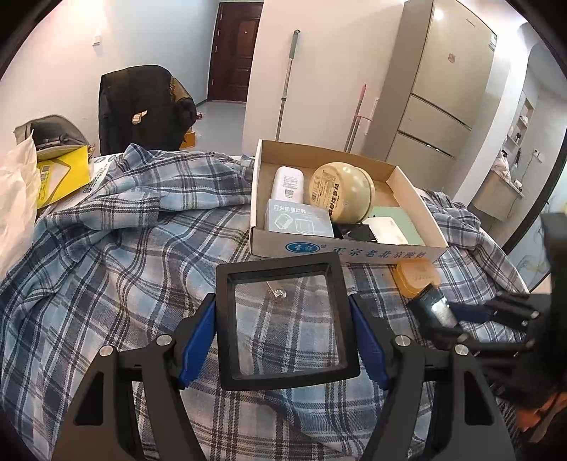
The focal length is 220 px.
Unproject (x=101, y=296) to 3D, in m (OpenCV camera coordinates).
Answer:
(-0.166, 0.052, 0.141)

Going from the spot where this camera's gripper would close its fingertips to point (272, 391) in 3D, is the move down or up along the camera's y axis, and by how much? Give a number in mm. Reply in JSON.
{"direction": "down", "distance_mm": 65}

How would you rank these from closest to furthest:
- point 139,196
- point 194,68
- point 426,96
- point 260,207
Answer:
point 139,196 < point 260,207 < point 426,96 < point 194,68

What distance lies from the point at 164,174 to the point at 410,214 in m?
0.354

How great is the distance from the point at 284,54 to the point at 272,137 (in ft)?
2.178

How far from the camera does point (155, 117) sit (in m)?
0.945

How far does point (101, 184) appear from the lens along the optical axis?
214 millimetres

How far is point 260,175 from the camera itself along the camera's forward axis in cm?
29.9

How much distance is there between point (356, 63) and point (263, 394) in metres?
1.714

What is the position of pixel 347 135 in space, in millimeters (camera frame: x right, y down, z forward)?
(489, -796, 1482)

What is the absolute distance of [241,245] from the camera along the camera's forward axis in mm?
217

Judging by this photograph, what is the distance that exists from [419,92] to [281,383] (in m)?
1.355

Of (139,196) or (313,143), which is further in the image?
(313,143)

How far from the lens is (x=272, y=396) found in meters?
0.113

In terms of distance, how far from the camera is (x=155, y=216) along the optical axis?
0.185m

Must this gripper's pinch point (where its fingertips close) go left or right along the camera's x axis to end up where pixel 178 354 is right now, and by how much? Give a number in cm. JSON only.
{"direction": "left", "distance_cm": 3.8}

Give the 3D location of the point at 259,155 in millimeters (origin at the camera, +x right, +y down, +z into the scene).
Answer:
(-30, -111, 270)

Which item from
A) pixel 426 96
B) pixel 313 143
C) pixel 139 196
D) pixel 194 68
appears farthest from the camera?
pixel 194 68

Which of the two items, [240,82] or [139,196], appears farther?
[240,82]

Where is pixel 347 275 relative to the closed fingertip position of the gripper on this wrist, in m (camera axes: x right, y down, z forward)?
(0.064, 0.001, 0.079)

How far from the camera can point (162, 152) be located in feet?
1.010

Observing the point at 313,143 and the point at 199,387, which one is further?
the point at 313,143

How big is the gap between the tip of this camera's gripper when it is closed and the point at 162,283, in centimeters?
11.3

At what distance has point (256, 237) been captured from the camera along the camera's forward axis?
18.6 cm

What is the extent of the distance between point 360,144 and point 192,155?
160.8 cm

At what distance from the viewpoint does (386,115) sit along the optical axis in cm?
115.1

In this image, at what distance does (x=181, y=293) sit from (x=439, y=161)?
5.046ft
